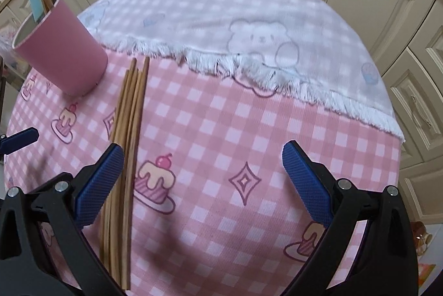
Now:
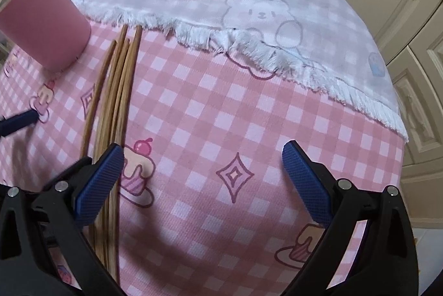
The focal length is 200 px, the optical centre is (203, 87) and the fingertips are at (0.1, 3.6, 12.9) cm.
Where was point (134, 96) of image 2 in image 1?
[153, 117]
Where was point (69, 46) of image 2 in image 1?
[88, 73]
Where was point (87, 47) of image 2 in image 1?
[105, 74]
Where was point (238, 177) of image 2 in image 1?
[248, 183]
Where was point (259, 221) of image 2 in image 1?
[267, 220]
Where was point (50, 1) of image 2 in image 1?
[69, 32]
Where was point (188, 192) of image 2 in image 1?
[205, 198]
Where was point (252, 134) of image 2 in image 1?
[258, 145]
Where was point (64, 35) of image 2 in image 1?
[84, 64]
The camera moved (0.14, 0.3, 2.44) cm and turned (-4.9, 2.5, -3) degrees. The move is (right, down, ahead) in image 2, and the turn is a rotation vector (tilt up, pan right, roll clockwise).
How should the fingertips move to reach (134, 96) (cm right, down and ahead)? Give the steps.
In image 1: (153, 117)
Lens distortion: small
Corrected for the turn = (153, 117) rotated by (4.9, -2.5, 3) degrees = (143, 97)
Disparity in x = 143 - 134 = 9 px, too small to triangulate
Estimated depth: about 16.2 cm
Right of the camera: about -5.9 cm
Down from the camera: about 0.8 cm
Offset = (right, down, depth) - fingertips = (-5.9, 0.8, 16.2) - (0.1, 3.6, 12.9) = (-6.0, -2.8, 3.3) cm
Between the fingers? no
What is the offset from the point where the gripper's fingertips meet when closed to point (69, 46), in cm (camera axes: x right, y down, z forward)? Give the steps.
In image 1: (88, 73)
Lens distortion: too large to triangulate
Estimated depth: about 17.6 cm
Right of the camera: about -14.5 cm
Down from the camera: about -4.4 cm
Offset = (right, down, depth) - fingertips = (-14.5, -4.4, 17.6) - (0.1, 3.6, 12.9) = (-14.6, -8.0, 4.7) cm
Between the fingers? no
